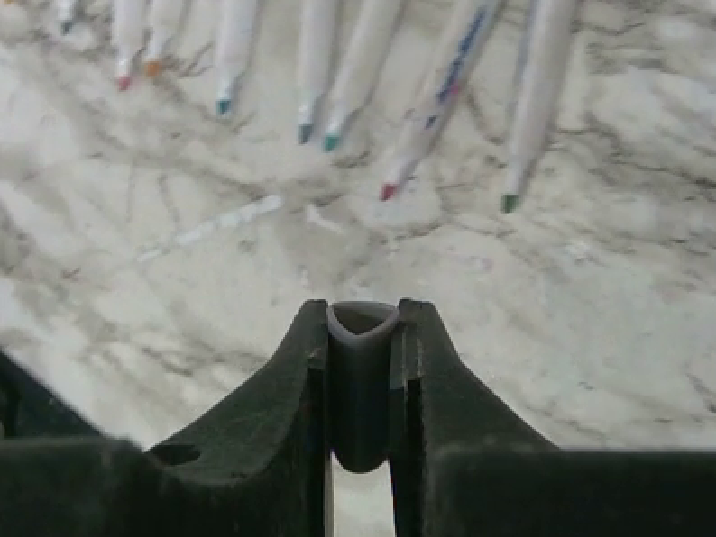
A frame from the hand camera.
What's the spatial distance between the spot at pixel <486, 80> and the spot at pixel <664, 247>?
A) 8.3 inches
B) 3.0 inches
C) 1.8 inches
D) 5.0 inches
B
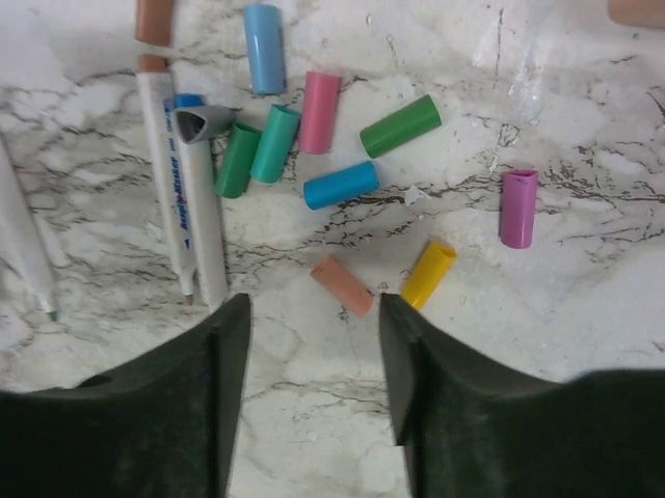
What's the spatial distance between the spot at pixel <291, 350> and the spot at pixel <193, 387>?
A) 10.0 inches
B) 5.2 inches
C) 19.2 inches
B
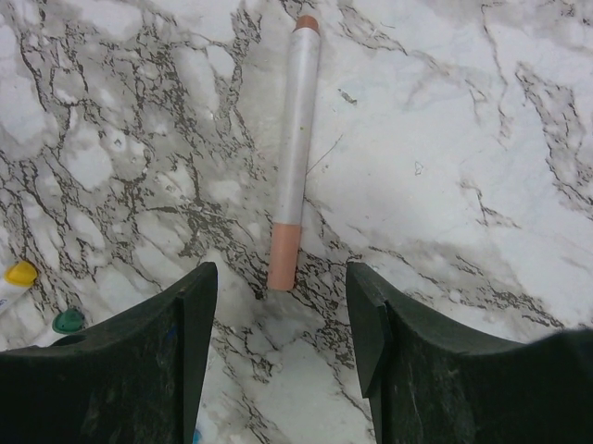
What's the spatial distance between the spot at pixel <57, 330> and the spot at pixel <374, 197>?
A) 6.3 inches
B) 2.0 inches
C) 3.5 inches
A
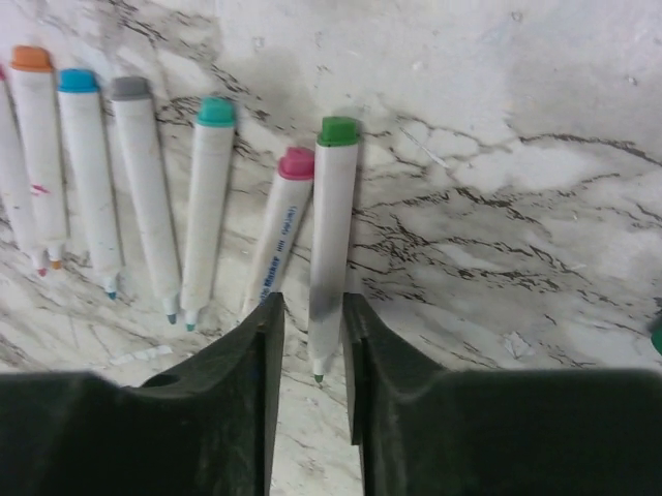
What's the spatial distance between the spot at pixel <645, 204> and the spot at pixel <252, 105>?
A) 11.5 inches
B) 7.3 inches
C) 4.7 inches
C
